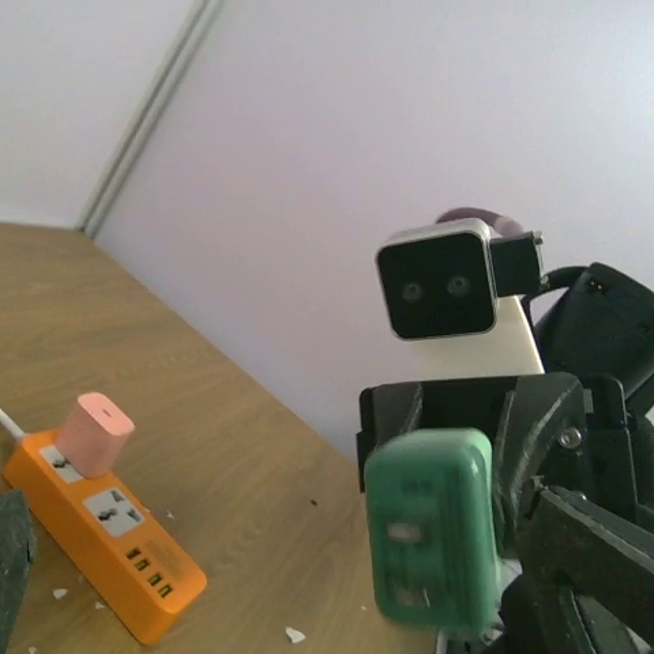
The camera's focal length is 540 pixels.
A robot computes the horizontal offset from the teal power strip at [427, 477] to the orange power strip at [147, 579] in image pixels, with x increasing rightward. Is that offset positive or negative?
negative
Would light from a torch held at the pink plug have to travel left or right across the picture to reach the teal power strip at [427, 477]?
right
If I pad the canvas so the pink plug ends up centred, which side needs no padding, left or right?
right
Rejecting the object shown higher in the frame, which of the orange power strip at [147, 579] or the pink plug would be chosen?
the orange power strip
Is the orange power strip at [147, 579] neither left of the centre nor in the exact middle of the photo?
no
